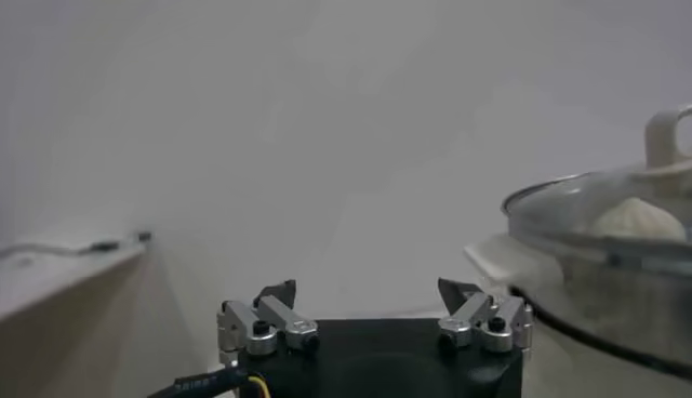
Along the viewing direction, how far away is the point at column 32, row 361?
By my estimate, the point at column 32, row 361 is 0.598 meters from the camera.
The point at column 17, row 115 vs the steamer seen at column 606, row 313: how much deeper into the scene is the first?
The additional distance from the camera to the point at column 17, row 115, beyond the steamer seen at column 606, row 313, is 0.350 meters.
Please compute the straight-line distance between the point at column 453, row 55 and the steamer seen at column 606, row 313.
The straight-line distance between the point at column 453, row 55 and the steamer seen at column 606, row 313 is 0.464 meters.
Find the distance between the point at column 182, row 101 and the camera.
The camera is separated from the point at column 182, row 101 by 0.563 meters.
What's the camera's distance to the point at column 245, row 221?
The depth of the point at column 245, row 221 is 0.589 meters.
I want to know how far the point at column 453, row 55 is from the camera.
The distance between the lens and the point at column 453, row 55 is 0.563 meters.
